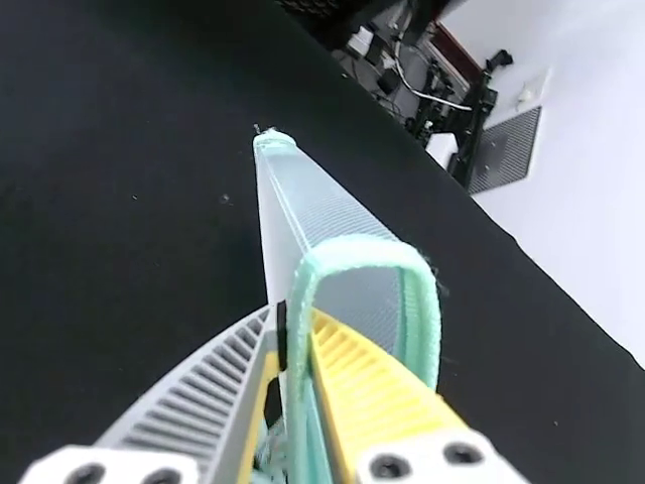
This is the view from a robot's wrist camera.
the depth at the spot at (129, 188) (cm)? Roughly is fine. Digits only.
31
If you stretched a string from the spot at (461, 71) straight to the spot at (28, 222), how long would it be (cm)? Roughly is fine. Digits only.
169
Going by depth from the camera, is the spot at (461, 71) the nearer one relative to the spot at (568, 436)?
No
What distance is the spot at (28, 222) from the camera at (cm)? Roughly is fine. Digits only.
28
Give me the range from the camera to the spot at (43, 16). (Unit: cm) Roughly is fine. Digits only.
30
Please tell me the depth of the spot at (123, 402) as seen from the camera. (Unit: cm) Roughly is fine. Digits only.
29
